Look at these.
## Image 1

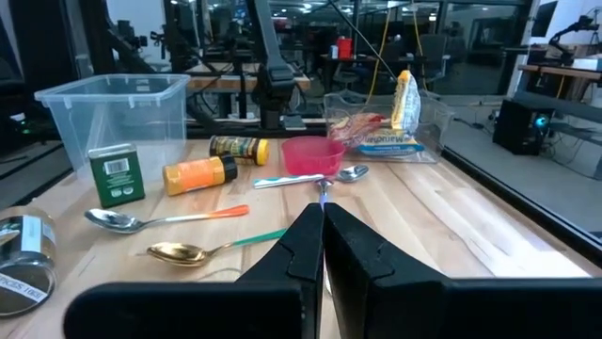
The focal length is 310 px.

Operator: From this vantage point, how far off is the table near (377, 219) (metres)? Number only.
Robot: 0.43
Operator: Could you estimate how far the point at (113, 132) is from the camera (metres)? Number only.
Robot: 0.48
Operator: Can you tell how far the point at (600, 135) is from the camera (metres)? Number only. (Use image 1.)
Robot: 3.05
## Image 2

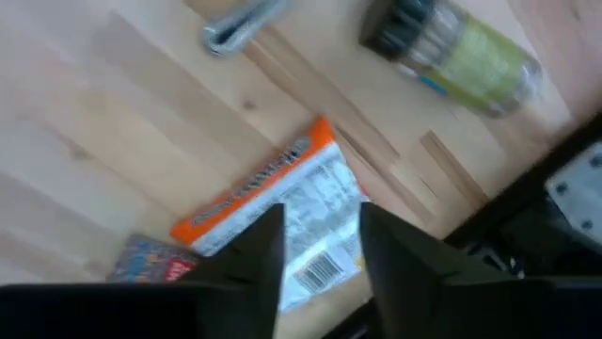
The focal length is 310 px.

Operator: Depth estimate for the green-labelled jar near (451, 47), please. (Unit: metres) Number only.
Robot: 0.17
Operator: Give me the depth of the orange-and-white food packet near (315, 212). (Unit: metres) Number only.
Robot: 0.22
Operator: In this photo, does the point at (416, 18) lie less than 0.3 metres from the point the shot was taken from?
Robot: yes
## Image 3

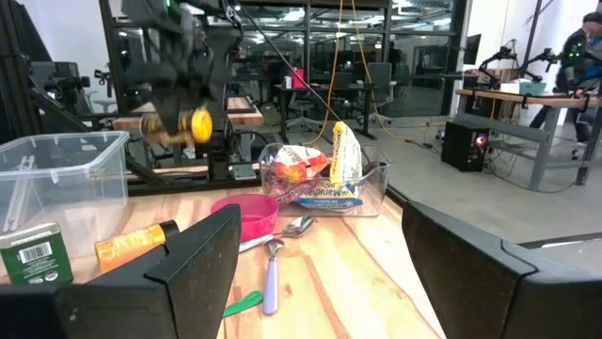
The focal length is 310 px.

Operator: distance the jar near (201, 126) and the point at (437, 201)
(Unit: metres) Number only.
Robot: 2.73
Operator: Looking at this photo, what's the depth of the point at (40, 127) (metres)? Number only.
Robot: 0.61
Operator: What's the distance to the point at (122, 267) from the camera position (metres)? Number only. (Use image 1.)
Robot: 0.33
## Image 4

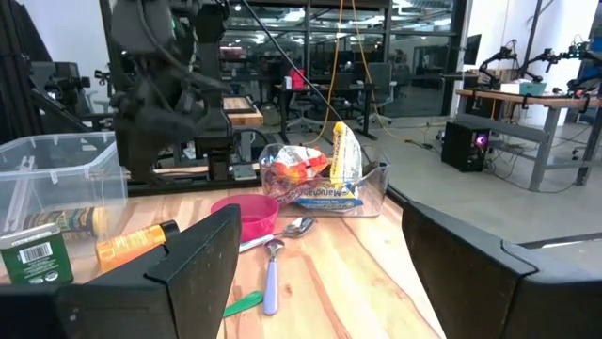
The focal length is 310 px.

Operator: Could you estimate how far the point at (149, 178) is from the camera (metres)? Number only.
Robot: 0.70
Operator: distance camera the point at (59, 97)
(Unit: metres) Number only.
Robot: 1.41
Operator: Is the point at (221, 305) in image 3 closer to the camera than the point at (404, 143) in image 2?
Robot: yes
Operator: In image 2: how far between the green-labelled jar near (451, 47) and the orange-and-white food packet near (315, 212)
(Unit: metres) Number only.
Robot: 0.13
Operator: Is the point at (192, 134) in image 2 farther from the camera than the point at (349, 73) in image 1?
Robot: no
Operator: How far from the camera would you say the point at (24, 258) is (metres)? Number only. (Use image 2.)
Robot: 0.24
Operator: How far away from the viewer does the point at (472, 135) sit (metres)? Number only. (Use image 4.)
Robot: 3.44
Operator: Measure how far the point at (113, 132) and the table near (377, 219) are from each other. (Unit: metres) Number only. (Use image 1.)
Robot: 0.43
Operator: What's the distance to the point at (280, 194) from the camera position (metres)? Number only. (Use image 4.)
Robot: 0.61
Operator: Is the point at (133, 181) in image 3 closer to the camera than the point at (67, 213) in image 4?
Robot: no
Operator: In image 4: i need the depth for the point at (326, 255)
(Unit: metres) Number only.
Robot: 0.48
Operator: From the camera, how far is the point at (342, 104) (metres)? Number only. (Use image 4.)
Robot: 4.98
